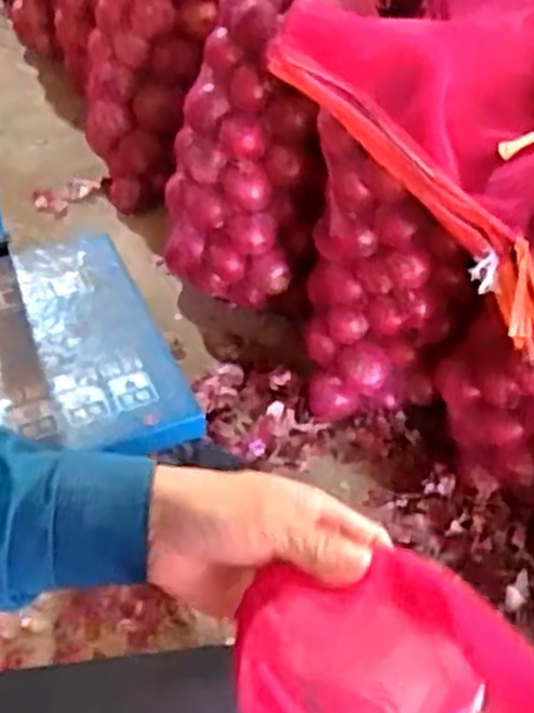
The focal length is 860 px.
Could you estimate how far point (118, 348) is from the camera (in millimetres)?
1470

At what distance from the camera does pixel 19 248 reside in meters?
1.710

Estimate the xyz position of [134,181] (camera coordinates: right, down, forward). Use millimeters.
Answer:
(-306, -408, 2023)

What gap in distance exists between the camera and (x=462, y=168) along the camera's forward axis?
3.772 feet

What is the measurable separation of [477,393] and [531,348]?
0.183m

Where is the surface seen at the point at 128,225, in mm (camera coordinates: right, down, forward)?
(-319, -303, 2011)

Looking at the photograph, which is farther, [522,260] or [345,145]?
[345,145]

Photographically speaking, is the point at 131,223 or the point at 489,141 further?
the point at 131,223

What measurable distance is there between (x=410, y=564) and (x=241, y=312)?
1331 mm

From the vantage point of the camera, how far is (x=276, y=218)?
152.4cm

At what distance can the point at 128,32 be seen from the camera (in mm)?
1956

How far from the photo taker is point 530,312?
103.1cm

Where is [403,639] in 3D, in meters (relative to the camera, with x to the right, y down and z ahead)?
(0.068, 0.141, 0.428)

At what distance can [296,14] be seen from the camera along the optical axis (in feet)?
3.891

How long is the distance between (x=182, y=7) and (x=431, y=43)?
814mm

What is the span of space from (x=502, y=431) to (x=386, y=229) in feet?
1.128

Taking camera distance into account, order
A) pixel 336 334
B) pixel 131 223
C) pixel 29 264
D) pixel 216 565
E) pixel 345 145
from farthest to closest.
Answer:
pixel 131 223, pixel 29 264, pixel 336 334, pixel 345 145, pixel 216 565

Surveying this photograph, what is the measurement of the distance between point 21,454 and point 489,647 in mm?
243

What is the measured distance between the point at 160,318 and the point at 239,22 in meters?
0.567

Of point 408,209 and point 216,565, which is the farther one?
point 408,209

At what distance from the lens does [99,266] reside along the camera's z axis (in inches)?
64.79

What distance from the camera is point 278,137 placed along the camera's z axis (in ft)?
4.837

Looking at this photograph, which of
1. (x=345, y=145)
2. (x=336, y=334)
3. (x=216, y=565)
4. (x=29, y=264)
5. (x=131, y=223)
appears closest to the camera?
(x=216, y=565)
